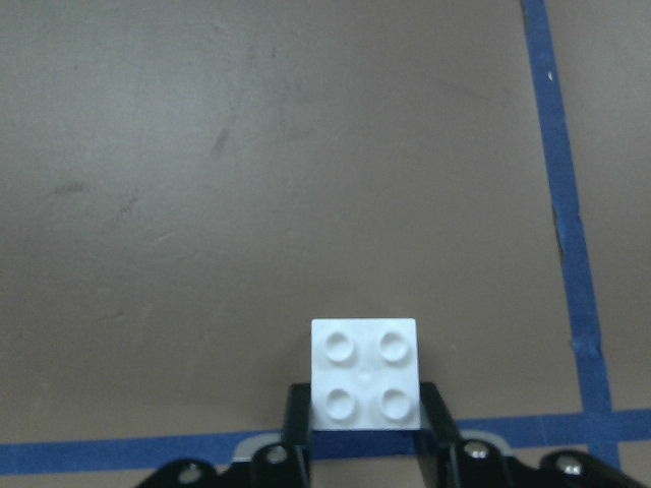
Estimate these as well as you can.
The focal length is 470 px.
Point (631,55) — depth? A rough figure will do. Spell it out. Eighteen centimetres.
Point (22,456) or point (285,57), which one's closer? Point (22,456).
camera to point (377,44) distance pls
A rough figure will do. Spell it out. Eighteen centimetres.
